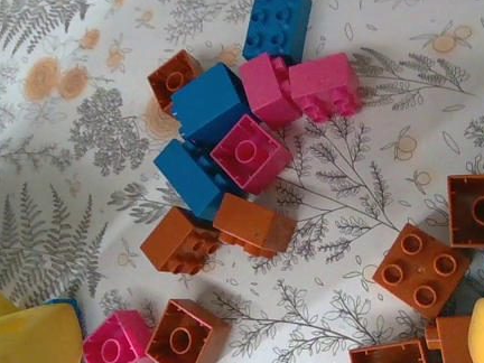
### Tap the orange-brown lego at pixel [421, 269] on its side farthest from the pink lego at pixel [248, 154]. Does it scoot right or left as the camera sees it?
left

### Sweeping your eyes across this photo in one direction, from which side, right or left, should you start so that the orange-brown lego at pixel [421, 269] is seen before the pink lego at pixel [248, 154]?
right

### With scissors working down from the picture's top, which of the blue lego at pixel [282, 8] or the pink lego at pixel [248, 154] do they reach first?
the blue lego

